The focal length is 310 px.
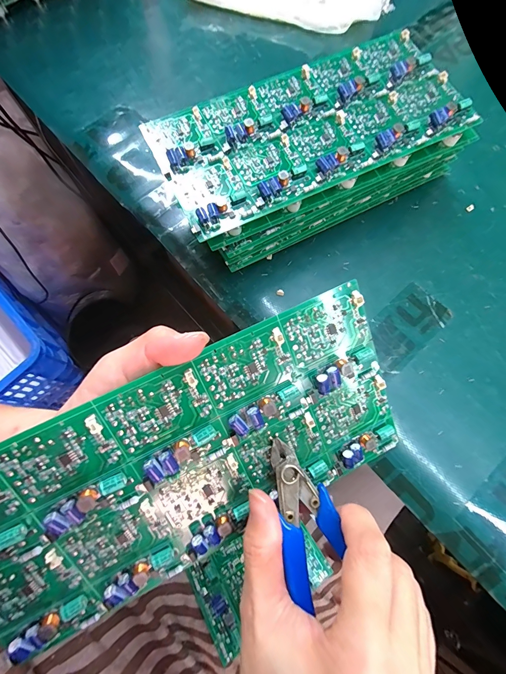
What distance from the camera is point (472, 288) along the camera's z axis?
25.9 cm

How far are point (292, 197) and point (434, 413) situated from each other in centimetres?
18.6

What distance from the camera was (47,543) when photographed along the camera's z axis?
0.464ft

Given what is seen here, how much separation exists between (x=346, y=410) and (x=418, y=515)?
11.0cm

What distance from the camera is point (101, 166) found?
293 millimetres

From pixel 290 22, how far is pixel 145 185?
27.1 cm

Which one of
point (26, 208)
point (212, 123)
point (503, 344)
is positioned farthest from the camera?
point (26, 208)

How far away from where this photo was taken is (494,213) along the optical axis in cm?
28.0

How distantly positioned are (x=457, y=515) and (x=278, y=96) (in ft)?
1.050

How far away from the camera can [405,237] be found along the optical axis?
0.896ft

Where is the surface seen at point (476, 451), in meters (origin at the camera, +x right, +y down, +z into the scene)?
(0.160, 0.082, 0.223)

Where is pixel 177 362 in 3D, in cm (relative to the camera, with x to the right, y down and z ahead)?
(-3.3, 1.1, 13.4)

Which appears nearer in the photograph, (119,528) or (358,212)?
(119,528)

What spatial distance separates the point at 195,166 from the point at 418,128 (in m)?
0.159

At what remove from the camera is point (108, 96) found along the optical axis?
0.319 m

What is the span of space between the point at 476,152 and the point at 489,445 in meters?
0.268

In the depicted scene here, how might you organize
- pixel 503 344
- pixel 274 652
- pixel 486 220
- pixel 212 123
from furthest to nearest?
pixel 486 220, pixel 503 344, pixel 212 123, pixel 274 652

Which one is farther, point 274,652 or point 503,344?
point 503,344

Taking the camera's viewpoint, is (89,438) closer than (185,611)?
Yes

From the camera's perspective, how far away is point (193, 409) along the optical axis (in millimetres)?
147

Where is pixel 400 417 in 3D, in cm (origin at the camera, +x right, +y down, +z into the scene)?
(10.8, 5.9, 22.8)

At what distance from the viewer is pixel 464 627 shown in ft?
2.002

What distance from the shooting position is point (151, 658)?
0.775 feet
